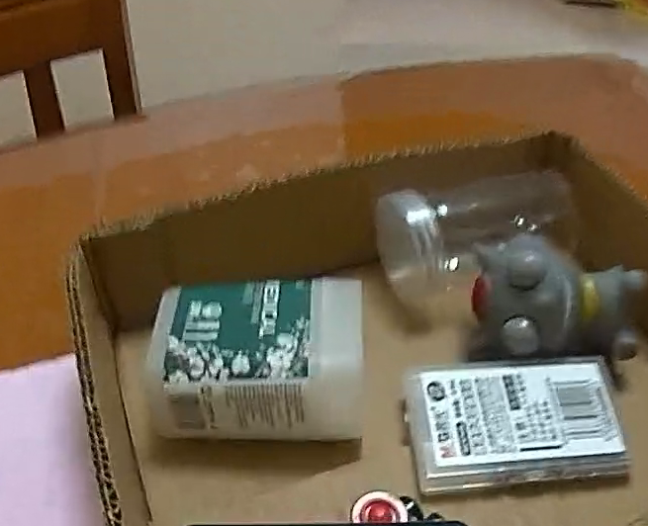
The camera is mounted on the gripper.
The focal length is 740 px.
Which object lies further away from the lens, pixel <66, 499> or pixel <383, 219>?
Pixel <383, 219>
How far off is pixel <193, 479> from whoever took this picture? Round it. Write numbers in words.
Eleven inches
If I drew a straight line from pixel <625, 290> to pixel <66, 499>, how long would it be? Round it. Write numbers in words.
Ten inches
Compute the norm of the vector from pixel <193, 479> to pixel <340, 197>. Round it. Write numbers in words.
Six inches
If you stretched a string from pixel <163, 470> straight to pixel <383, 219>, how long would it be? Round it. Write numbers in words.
Six inches
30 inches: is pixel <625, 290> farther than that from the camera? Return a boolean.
False
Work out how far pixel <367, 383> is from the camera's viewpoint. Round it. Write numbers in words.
Twelve inches
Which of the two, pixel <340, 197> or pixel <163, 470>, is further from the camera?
Pixel <340, 197>
